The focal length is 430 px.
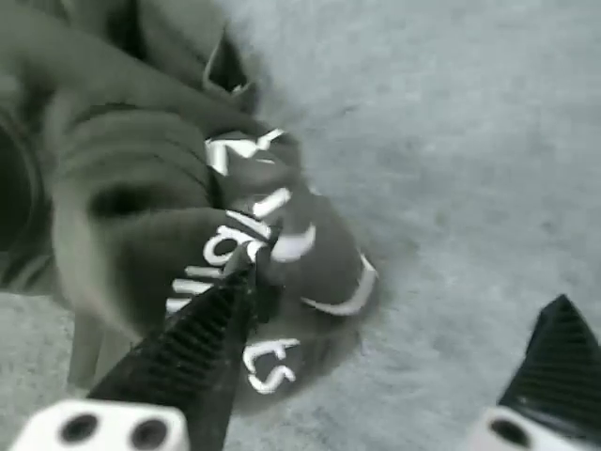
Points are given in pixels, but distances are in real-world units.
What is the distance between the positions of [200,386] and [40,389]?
18.7 centimetres

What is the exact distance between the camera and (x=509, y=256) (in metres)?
0.18

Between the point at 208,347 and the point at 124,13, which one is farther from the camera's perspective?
the point at 124,13

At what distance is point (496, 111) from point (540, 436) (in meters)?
0.12

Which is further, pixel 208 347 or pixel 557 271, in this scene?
pixel 557 271

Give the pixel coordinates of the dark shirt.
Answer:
[140, 188]

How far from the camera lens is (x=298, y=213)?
169 millimetres

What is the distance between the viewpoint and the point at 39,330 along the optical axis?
208 mm

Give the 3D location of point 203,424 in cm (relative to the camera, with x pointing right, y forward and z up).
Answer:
(-1.8, 8.2, -3.9)

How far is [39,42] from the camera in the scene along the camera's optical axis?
0.15 meters

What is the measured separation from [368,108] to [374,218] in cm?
4.4

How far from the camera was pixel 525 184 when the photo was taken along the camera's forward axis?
0.17m

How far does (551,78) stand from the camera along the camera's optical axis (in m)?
0.15

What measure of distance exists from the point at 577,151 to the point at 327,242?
9.9cm

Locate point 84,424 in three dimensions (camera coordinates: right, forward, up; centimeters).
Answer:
(-3.5, 7.1, -3.4)

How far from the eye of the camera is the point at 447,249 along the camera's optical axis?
7.04 inches

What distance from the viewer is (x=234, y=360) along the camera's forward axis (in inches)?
4.15
